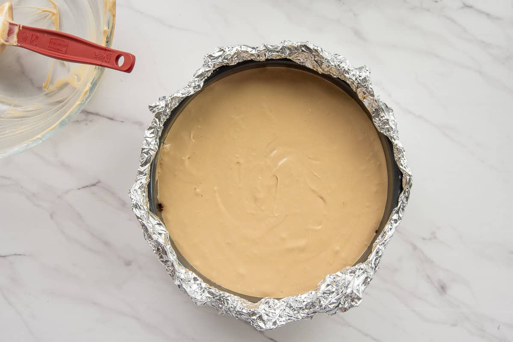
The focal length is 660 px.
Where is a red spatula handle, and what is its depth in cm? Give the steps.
Location: (72, 48)
Edges: (17, 35), (133, 64)
Apparent span = √((133 - 17)² + (64 - 35)²) = 120 px
Physical span ≈ 11.5 cm
Distance = focal length × physical span / apparent span = 660 × 11.5 / 120 = 63.2 cm
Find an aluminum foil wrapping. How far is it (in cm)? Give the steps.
Location: (333, 285)
Edges: (261, 328), (285, 41)
Apparent span = √((285 - 261)² + (328 - 41)²) = 288 px
Physical span ≈ 26.9 cm
Distance = focal length × physical span / apparent span = 660 × 26.9 / 288 = 61.6 cm
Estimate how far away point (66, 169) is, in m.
0.694
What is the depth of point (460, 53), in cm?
69.4
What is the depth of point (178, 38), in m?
0.689
